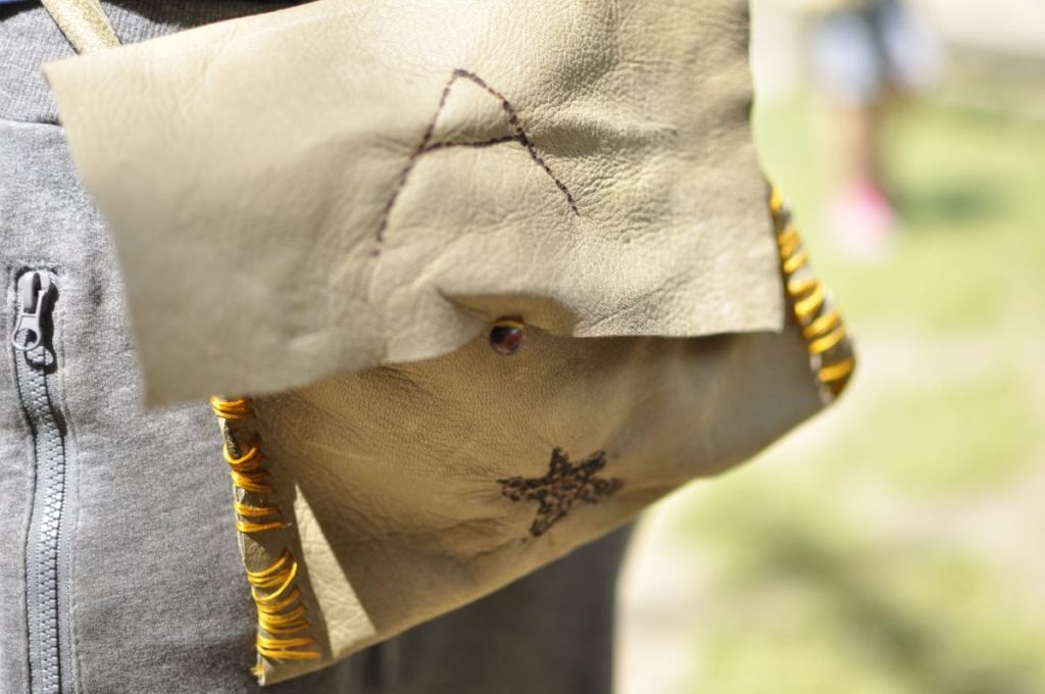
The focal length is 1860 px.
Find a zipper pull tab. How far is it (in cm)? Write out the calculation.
Location: (32, 309)
Edge pixels: (26, 351), (38, 271)
Apparent size = √((38 − 26)² + (351 − 271)²) = 81 px
Real size ≈ 2.6 cm
Distance = focal length × real size / apparent size = 1860 × 2.6 / 81 = 59.7 cm
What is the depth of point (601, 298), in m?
0.62
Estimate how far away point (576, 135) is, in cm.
62.9
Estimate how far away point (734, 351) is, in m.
0.71
